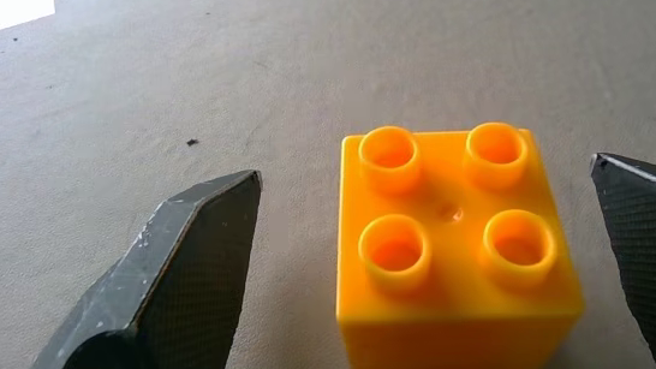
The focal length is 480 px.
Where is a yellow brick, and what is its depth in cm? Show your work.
Location: (453, 256)
Edge pixels: (338, 263), (570, 253)
Size in the image = √((570 - 338)² + (263 - 253)²) = 232 px
Actual size ≈ 3.5 cm
Distance from the camera = focal length · actual size / size in the image = 480 · 3.5 / 232 = 7.2 cm
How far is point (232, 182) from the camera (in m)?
0.088
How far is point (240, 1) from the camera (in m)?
0.178
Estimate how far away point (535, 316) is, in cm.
6.6
